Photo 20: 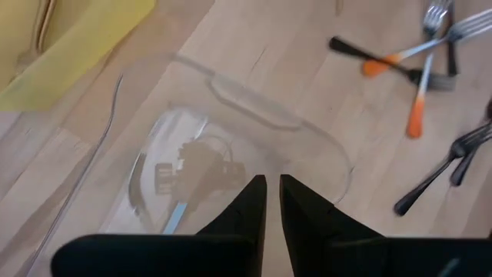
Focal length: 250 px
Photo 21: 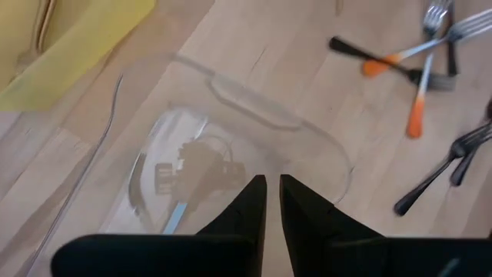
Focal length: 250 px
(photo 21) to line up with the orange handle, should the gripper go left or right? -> right
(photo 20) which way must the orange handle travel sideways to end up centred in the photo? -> left
